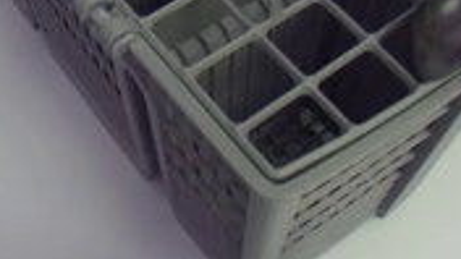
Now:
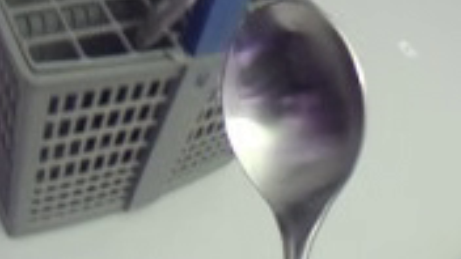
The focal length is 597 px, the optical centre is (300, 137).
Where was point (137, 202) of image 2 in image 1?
[396, 204]
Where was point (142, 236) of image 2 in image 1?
[404, 241]
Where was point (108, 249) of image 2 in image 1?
out of view
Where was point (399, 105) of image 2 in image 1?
out of view
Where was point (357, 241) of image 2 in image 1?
out of view
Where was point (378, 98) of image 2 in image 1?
out of view
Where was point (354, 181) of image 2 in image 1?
out of view
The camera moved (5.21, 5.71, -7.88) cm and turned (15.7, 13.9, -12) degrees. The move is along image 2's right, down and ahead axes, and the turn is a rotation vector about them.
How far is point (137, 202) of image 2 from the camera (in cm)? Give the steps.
Same point in image 1: (396, 204)
Lens distortion: too large to triangulate
Depth by eye ≈ 29.6 cm
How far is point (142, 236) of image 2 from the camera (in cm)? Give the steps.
Same point in image 1: (404, 241)
Lens distortion: too large to triangulate
Depth by eye ≈ 30.1 cm
